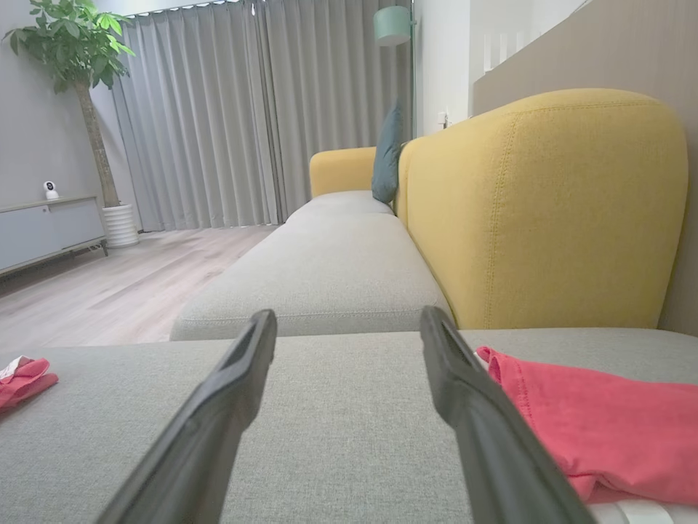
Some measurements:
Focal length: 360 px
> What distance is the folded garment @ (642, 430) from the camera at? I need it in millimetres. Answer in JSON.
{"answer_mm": 234}
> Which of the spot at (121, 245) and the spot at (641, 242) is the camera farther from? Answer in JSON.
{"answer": "spot at (121, 245)"}
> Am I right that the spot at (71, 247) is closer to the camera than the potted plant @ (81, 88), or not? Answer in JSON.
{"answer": true}
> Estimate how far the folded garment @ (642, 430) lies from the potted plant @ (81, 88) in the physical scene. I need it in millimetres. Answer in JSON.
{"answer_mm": 4048}
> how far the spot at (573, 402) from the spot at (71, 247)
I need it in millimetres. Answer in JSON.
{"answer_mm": 3182}
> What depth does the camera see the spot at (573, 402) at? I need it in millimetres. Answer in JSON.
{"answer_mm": 257}
